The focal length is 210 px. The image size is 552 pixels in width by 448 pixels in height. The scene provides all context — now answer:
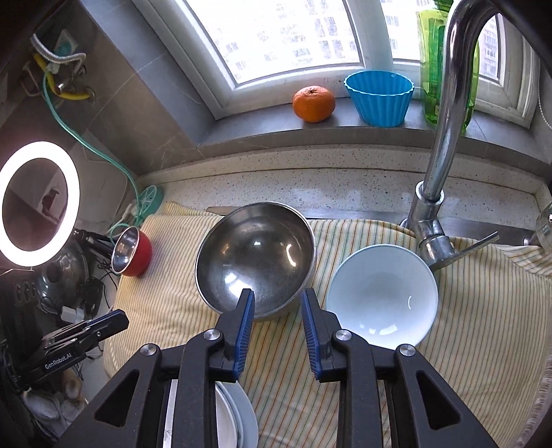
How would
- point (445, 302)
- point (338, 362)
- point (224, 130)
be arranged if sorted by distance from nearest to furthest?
point (338, 362) < point (445, 302) < point (224, 130)

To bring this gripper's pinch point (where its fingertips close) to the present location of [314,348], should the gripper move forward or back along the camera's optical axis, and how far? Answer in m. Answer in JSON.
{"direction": "back", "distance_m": 0.055}

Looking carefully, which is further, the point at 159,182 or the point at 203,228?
the point at 159,182

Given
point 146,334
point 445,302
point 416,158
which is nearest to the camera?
point 445,302

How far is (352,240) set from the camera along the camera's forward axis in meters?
0.271

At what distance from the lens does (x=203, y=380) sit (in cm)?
5.3

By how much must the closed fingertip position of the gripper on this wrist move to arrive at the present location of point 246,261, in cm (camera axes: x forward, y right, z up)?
(14.2, -4.0, 0.8)

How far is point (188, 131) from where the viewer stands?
0.407 m

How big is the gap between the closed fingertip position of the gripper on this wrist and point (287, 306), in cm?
7.0

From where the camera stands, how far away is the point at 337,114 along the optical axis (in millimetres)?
322

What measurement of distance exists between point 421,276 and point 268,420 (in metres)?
0.246

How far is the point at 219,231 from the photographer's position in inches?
10.68

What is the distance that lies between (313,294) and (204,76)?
0.512 metres

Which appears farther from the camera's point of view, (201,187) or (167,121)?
(201,187)

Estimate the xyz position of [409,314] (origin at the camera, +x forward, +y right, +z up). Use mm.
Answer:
(174, 132, -75)

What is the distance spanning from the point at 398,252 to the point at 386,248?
0.51 inches

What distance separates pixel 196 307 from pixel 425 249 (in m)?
0.326

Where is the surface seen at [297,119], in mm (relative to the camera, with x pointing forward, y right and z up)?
(352, 39, 223)

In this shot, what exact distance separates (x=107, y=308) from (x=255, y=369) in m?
0.511

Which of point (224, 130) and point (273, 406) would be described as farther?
point (224, 130)

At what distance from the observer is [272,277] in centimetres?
24.8

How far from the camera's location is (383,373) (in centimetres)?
6.1

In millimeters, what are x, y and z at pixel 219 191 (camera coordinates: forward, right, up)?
(465, -131, 110)

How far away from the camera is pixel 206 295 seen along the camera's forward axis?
0.743 feet

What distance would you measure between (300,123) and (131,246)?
0.437m

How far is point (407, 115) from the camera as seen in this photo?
0.268 meters

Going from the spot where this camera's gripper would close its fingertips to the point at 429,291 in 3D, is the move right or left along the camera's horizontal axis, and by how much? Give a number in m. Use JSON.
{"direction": "right", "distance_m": 0.144}
